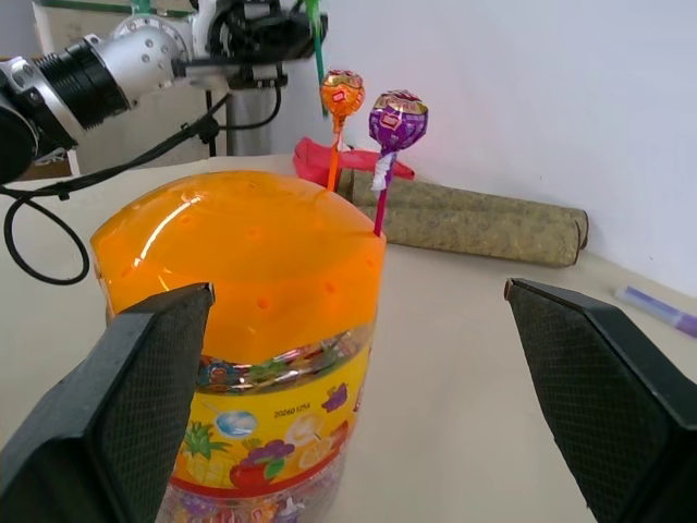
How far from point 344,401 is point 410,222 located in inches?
16.62

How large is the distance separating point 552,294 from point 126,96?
0.337 metres

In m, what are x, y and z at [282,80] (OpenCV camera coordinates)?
(-0.046, -0.142, 0.334)

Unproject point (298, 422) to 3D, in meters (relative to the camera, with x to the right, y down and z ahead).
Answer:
(-0.019, 0.069, 0.185)

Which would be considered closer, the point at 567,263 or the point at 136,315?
the point at 136,315

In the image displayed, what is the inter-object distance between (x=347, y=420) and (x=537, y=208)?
1.576 feet

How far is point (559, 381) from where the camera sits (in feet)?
0.258

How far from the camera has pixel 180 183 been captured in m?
0.210

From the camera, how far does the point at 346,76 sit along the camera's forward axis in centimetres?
22.8

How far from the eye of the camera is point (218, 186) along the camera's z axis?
0.207 meters

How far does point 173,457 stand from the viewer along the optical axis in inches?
2.99

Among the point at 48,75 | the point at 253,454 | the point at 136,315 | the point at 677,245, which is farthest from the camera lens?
the point at 677,245

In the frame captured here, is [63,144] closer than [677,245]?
Yes

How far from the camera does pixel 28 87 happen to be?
29.2 centimetres

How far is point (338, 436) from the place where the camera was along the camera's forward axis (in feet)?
0.698

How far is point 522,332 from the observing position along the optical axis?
0.319ft

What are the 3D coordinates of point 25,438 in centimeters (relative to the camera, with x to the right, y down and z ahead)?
(-4.1, 2.3, 5.4)

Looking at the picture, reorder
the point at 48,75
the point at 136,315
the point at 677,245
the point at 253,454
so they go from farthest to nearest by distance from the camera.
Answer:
the point at 677,245 → the point at 48,75 → the point at 253,454 → the point at 136,315

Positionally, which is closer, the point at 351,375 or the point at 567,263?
the point at 351,375

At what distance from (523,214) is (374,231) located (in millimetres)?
439

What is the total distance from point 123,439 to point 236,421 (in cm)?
12.0

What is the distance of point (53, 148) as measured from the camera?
0.315 meters
